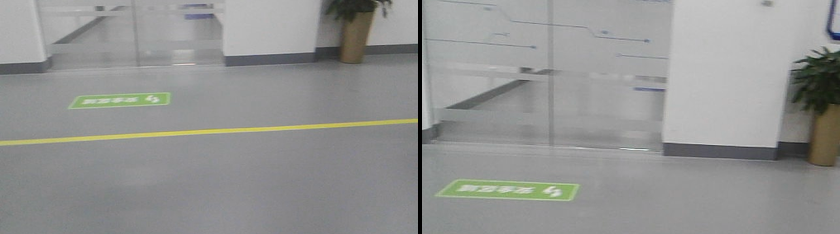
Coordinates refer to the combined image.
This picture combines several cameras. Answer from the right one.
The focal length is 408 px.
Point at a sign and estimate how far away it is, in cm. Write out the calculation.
Location: (509, 190)
Edge pixels: (443, 187), (576, 192)
Size in pixels = sqrt((576 - 443)^2 + (192 - 187)^2) = 133 px
Real size ≈ 76.2 cm
Depth = focal length * real size / size in pixels = 408 * 76.2 / 133 = 233.8 cm
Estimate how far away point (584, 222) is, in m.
2.126
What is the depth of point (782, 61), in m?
3.179
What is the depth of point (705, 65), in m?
3.146
